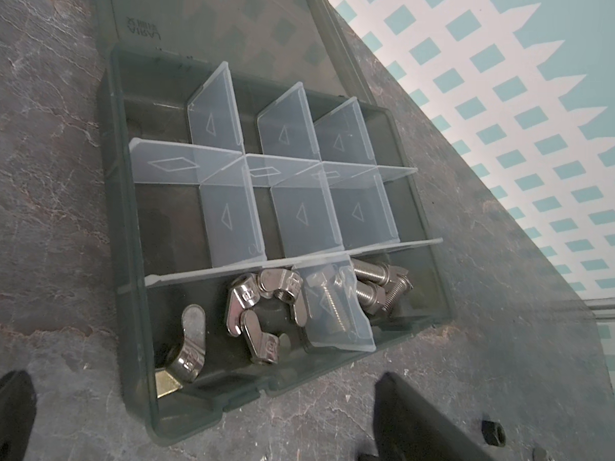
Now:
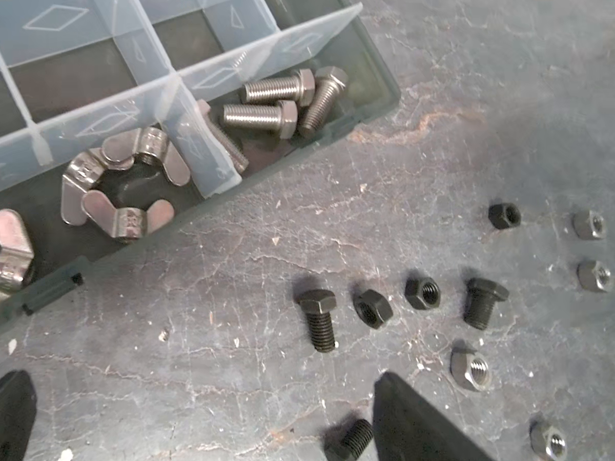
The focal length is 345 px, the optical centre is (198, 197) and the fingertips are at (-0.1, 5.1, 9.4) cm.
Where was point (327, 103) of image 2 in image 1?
[397, 295]
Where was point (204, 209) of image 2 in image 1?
[340, 362]
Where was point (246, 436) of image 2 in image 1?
out of view
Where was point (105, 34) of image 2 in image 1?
[269, 185]
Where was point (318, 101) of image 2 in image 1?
[392, 291]
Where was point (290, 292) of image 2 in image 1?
[352, 450]
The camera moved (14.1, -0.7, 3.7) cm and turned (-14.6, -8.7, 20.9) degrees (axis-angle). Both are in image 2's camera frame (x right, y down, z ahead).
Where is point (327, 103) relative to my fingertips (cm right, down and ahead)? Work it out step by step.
Match in image 1: (397, 295)
Lens distortion: small
With the camera's turn undone = (397, 295) rotated by (14.6, 8.7, -20.9) degrees = (479, 118)
Parallax in x = 479 − 327 = 152 px
Pixels from centre = 479 − 198 = 281 px
Depth = (focal length × move right − pixels from centre × move ahead) / parallax = (345 × 14.1 − 281 × 3.7) / 152 = (4864.5 − 1039.7) / 152 = 3824.8 / 152 = 25.2 cm
Right of the camera ≈ 9.3 cm
Down from the camera ≈ -6.4 cm
From the fingertips = (right, down, depth) − fingertips = (9.3, -6.4, 25.2) − (-0.1, 5.1, 9.4) = (9.4, -11.5, 15.8) cm
Would the fingertips close on that exact spot? no
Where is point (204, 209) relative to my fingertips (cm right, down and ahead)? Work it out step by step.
Match in image 1: (340, 362)
Lens distortion: small
With the camera's turn undone = (340, 362) rotated by (14.6, 8.7, -20.9) degrees = (429, 205)
Parallax in x = 429 − 204 = 225 px
Pixels from centre = 429 − 198 = 231 px
Depth = (focal length × move right − pixels from centre × move ahead) / parallax = (345 × 14.1 − 231 × 3.7) / 225 = (4864.5 − 854.7) / 225 = 4009.8 / 225 = 17.8 cm
Right of the camera = (x − centre x) × depth / focal length = (204 − 198) × 17.8 / 345 = 0.3 cm
Down from the camera = (y − centre y) × depth / focal length = (209 − 197) × 17.8 / 345 = 0.6 cm
From the fingertips = (right, down, depth) − fingertips = (0.3, 0.6, 17.8) − (-0.1, 5.1, 9.4) = (0.4, -4.5, 8.4) cm
Would the fingertips close on that exact spot? no
